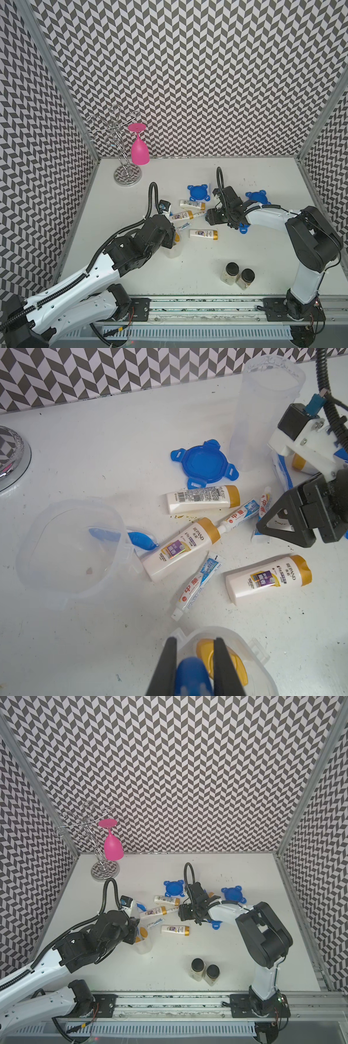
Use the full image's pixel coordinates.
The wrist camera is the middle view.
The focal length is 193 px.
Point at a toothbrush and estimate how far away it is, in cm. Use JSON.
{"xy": [191, 674], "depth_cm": 7.0}
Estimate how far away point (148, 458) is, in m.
0.380
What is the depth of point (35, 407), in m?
0.441
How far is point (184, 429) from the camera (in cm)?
41.6
